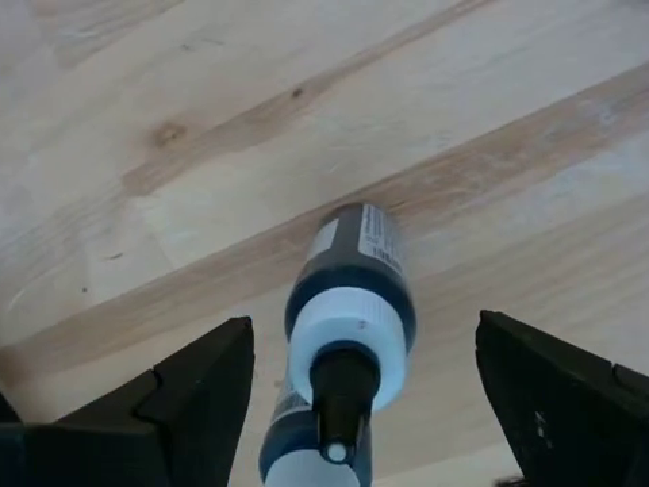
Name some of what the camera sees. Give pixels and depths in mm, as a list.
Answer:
- loose food coloring bottle (348, 325): 104 mm

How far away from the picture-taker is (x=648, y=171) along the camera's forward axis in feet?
0.60

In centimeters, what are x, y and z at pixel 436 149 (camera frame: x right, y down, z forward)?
(4.7, -4.0, 18.6)

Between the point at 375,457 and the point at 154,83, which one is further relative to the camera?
the point at 375,457

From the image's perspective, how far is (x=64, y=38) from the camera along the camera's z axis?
0.18 m

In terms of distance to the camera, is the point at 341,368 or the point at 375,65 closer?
the point at 341,368

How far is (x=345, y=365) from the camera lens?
9.8cm

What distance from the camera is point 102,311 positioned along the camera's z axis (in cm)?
22.1

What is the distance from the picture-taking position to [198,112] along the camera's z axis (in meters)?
0.19

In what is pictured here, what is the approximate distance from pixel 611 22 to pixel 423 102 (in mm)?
75

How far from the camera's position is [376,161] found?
0.19 metres

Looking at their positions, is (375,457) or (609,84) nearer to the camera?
(609,84)

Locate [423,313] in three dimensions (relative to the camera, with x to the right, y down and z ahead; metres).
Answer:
(0.048, 0.033, 0.210)

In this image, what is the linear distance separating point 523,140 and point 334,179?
8.1 centimetres

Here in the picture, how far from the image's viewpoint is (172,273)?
8.35 inches

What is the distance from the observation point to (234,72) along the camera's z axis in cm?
18.3

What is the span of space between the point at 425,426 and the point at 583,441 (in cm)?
17.5

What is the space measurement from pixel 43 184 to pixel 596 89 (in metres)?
0.24
